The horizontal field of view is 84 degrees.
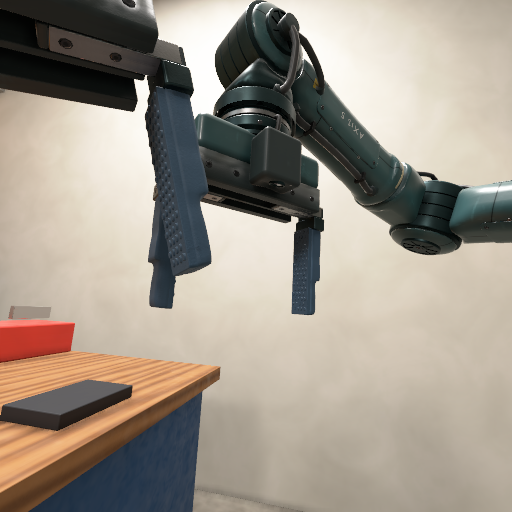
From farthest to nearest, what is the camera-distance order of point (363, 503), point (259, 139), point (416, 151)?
1. point (416, 151)
2. point (363, 503)
3. point (259, 139)

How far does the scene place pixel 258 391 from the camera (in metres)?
1.746

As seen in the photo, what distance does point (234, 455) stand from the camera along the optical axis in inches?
67.23

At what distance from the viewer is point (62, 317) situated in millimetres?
2137

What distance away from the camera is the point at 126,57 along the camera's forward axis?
0.363 ft

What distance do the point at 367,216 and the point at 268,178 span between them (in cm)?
176.4

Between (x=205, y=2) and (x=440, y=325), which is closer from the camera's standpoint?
(x=440, y=325)

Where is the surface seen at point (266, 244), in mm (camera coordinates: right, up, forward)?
(70, 77, 1906)

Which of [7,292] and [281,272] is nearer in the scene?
[281,272]

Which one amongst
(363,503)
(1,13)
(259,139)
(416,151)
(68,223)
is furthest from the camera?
(68,223)

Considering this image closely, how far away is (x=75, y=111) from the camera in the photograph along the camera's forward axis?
2.493m

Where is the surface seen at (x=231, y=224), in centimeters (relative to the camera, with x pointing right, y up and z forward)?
(-17.0, 21.9, 198.6)

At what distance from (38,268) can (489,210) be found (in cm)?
278.7

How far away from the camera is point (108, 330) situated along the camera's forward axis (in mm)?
2036

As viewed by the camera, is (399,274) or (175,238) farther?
(399,274)

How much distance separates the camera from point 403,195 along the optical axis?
33.2 cm

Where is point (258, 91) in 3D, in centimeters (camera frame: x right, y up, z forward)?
(0.2, 12.0, 20.8)

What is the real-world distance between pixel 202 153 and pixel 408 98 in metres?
2.217

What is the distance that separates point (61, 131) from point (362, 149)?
2.995 m

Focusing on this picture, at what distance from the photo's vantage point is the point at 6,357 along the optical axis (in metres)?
1.034

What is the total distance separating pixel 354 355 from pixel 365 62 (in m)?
1.971

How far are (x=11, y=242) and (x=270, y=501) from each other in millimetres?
2702

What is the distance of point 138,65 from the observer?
11.5cm
